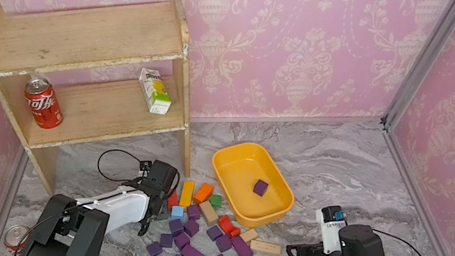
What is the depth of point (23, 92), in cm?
84.4
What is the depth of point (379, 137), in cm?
119.3
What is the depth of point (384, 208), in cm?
102.7
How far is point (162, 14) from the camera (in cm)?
84.6
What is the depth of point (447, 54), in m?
1.017
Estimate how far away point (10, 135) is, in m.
0.850
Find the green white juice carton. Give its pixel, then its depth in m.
(153, 85), 0.937 m
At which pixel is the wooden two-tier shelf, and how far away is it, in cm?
(65, 77), 114.5 cm
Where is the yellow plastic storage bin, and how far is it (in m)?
(251, 179), 1.052 m
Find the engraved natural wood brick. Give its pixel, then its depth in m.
(255, 246), 0.942 m
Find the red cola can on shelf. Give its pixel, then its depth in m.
(42, 99), 0.839 m
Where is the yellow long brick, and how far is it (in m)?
(185, 196), 1.039 m
